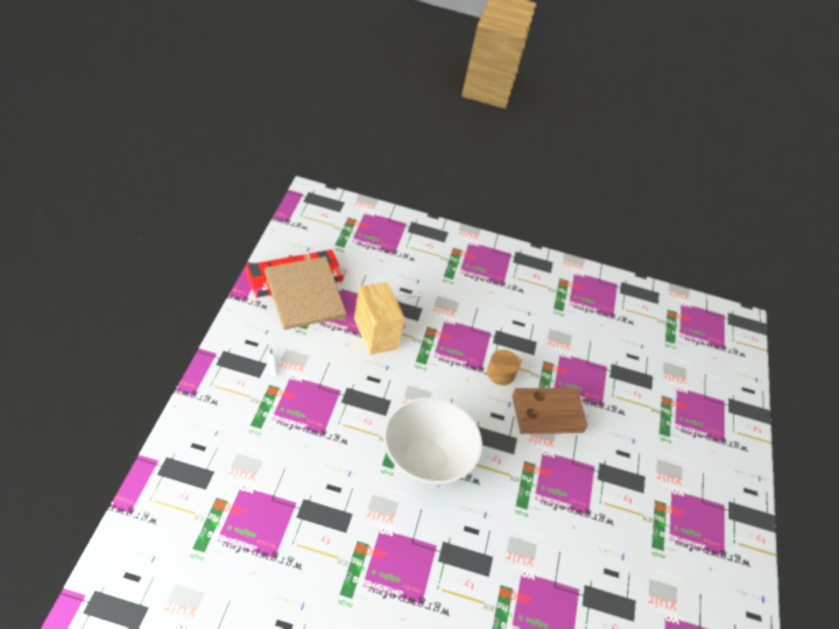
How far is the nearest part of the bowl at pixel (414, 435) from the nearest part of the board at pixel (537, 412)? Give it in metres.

Approx. 0.078 meters

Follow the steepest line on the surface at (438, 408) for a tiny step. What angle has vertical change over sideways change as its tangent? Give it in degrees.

Approx. 61°

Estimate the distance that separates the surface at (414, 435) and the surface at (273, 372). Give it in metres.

Approx. 0.195 meters

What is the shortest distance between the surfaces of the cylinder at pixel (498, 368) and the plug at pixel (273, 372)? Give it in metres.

Approx. 0.275 meters

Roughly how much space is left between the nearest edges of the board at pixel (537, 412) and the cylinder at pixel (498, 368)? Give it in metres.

Approx. 0.018 meters

